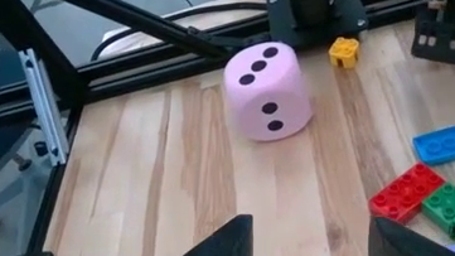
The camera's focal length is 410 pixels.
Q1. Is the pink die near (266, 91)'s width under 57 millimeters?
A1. No

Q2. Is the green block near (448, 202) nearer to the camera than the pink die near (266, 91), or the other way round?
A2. green block

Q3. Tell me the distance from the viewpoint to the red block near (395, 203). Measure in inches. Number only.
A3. 14.4

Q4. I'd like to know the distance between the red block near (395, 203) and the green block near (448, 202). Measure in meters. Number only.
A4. 0.044

